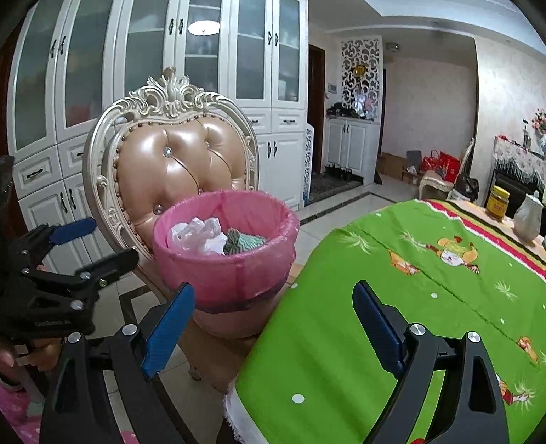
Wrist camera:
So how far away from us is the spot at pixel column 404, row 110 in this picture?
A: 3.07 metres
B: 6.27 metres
A
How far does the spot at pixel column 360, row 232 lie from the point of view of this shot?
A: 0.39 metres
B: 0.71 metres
A
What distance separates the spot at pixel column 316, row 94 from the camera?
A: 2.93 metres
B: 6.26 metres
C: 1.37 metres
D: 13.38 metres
A
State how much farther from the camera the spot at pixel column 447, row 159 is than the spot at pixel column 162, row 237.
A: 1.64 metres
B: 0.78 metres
A
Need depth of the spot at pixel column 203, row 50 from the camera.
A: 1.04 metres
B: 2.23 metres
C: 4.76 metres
A
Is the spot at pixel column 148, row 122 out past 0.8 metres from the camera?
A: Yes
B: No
B
